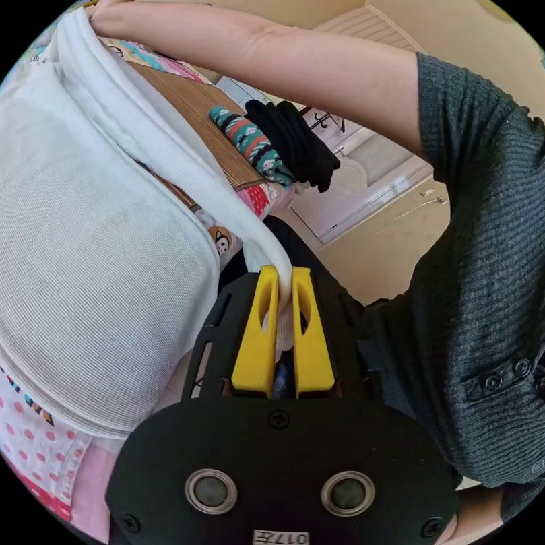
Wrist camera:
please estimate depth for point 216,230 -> 30.1 cm
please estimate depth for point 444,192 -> 99.8 cm
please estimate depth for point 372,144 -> 196.9 cm
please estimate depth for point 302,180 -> 81.2 cm
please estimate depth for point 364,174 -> 224.1 cm
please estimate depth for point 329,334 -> 7.8 cm
